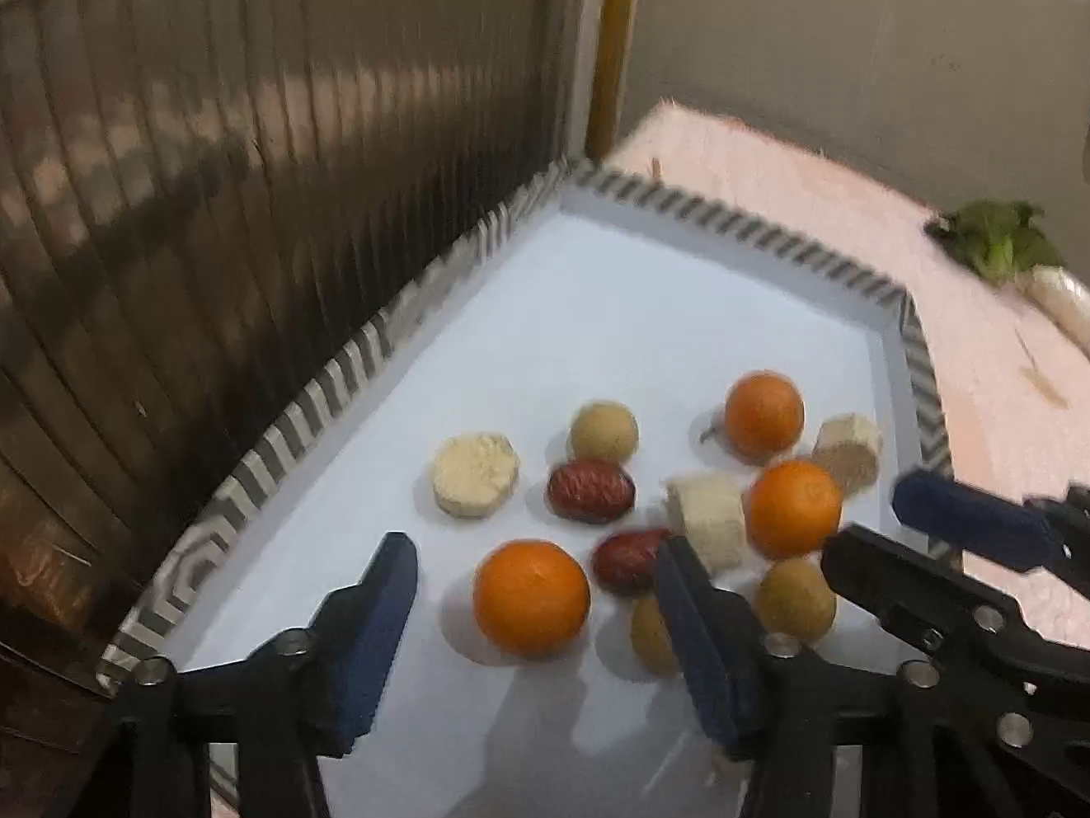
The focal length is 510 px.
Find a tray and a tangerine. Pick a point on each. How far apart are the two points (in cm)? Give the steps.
Tray: pixel (547, 808), depth ≈ 10.9 cm
Tangerine: pixel (533, 595), depth ≈ 12.4 cm
Gap in the image plane ≈ 6.1 cm
Depth gap = 12.4 - 10.9 = 1.5 cm
Distance = √(gap in the image plane² + depth gap²) = √(6.1² + 1.5²) = 6.3 cm
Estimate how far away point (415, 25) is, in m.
0.279
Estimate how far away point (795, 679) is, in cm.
6.5
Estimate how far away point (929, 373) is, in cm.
18.8
